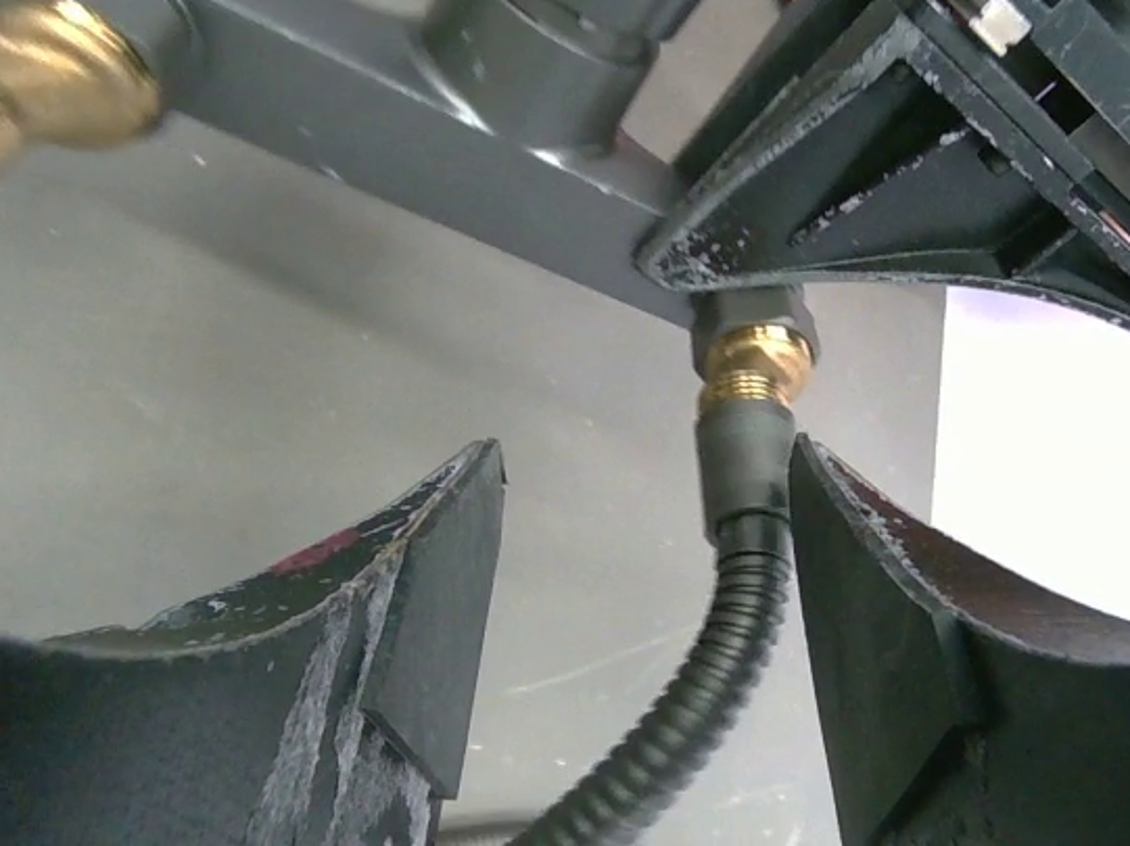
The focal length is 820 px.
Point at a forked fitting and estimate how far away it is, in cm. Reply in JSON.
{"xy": [76, 88], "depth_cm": 13.7}
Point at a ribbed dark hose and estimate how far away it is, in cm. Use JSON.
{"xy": [665, 750], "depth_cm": 12.6}
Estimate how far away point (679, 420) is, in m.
0.41
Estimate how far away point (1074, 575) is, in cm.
63.0
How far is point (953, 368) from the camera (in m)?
0.73
